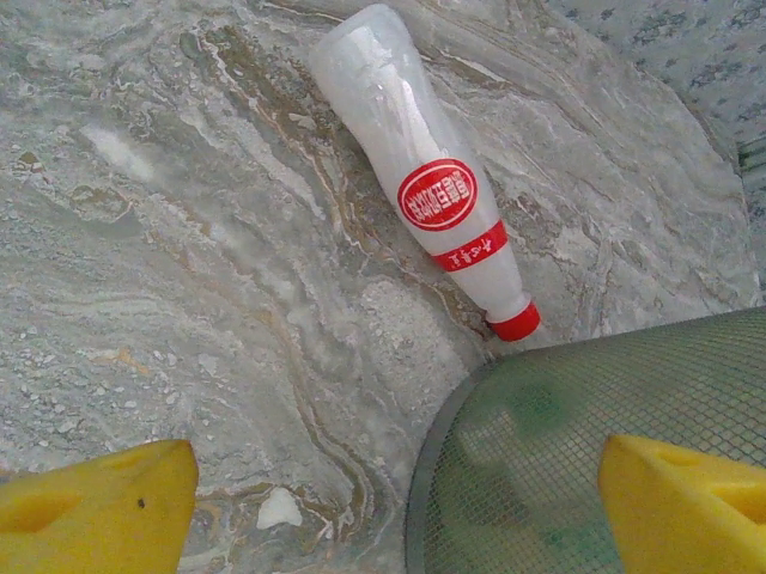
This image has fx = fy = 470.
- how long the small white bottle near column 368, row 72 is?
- roughly 202 millimetres
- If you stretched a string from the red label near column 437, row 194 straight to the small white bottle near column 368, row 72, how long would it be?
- roughly 70 millimetres
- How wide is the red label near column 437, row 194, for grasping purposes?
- roughly 42 millimetres
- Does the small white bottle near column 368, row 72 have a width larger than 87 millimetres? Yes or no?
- no
